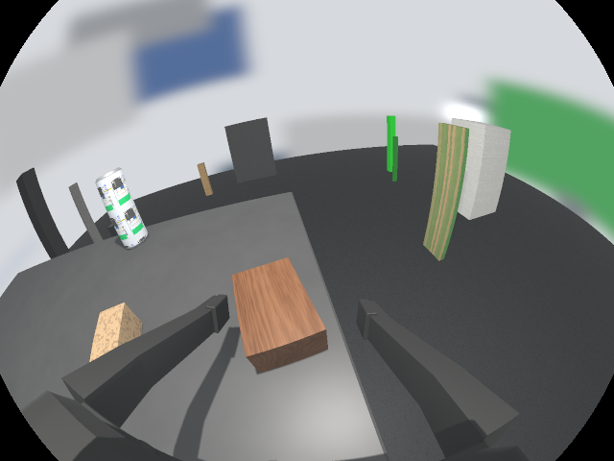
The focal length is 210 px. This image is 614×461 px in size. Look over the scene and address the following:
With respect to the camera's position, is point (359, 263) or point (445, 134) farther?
point (359, 263)

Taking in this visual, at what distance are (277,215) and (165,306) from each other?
0.628 feet

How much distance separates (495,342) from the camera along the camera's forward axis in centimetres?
67.9

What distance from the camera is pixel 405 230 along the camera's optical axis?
1635 millimetres

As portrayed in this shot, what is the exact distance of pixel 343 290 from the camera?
1213mm

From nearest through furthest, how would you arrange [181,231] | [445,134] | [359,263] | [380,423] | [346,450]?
[346,450]
[181,231]
[380,423]
[445,134]
[359,263]

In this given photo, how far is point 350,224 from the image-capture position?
1.825 meters

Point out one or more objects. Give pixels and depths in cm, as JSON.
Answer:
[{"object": "block", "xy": [276, 316], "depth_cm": 12.4}, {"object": "can", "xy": [121, 208], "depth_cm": 24.1}]

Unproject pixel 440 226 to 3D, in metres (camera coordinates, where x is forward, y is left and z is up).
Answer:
(1.204, -0.886, 0.029)

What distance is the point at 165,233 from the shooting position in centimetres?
30.1

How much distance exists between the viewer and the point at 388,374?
740mm

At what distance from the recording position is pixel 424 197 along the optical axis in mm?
2118

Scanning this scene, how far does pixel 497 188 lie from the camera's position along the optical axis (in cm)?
151.3

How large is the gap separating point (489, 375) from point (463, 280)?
654mm

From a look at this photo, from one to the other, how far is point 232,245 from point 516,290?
1675 millimetres

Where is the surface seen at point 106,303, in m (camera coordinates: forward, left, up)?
(0.168, 0.254, -0.093)

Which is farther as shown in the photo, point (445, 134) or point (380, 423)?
point (445, 134)

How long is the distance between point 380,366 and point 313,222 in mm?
1368
